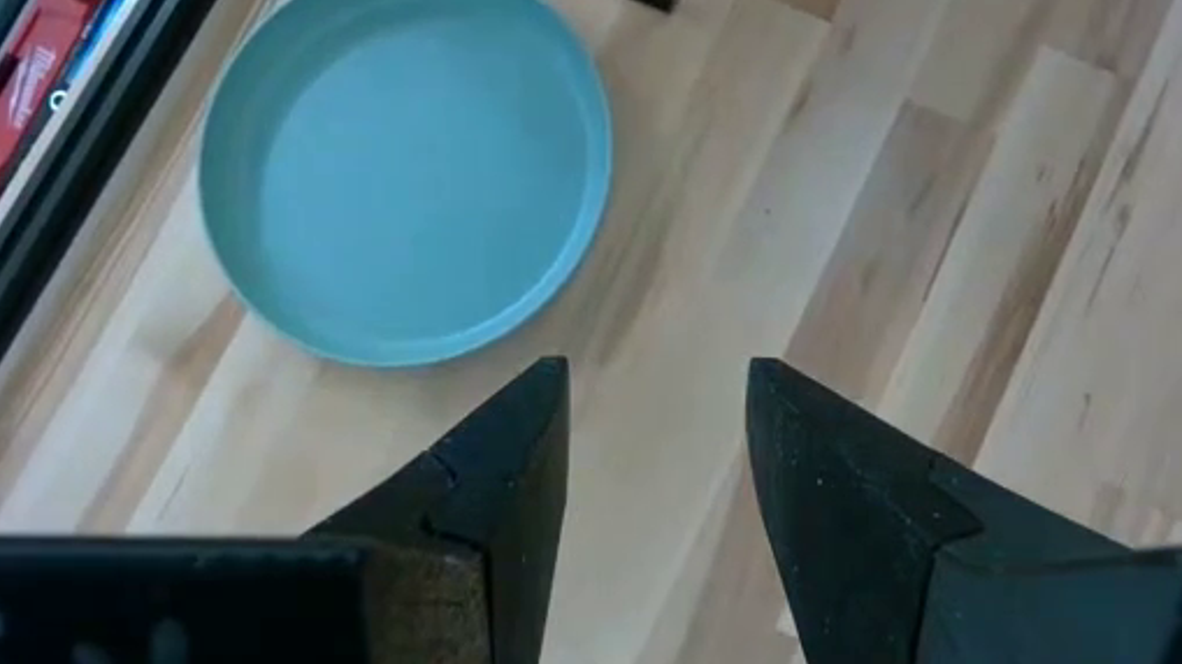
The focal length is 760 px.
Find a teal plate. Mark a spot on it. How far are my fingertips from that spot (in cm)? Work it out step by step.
Where the fingertips would meet: pixel (669, 393), depth ≈ 11.0 cm
Teal plate: pixel (405, 163), depth ≈ 34.7 cm
Ahead = object depth - fingertip depth = 34.7 - 11.0 = 23.7 cm
Right of the fingertips ≈ -10.0 cm
Down from the fingertips ≈ -6.4 cm
Distance = sqrt(ahead^2 + right^2 + down^2) = sqrt(23.7^2 + (-10.0)^2 + (-6.4)^2) = 26.5 cm
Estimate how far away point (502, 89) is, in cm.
34.8
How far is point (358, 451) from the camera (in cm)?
32.9
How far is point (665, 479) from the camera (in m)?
0.317
